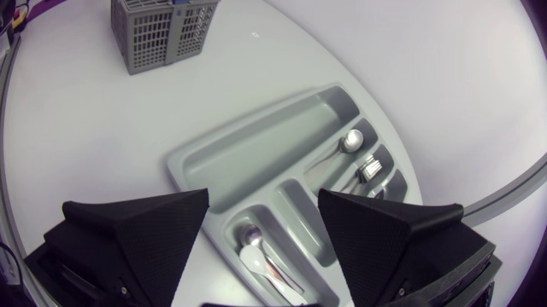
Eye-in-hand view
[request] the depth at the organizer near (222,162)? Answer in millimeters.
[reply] 247 mm
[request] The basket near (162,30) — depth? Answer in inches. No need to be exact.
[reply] 8 in
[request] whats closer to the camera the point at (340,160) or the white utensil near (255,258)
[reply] the white utensil near (255,258)
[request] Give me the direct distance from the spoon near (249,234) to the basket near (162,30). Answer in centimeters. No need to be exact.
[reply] 29 cm
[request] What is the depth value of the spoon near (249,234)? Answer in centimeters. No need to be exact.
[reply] 20 cm
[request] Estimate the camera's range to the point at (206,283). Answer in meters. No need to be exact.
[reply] 0.17 m
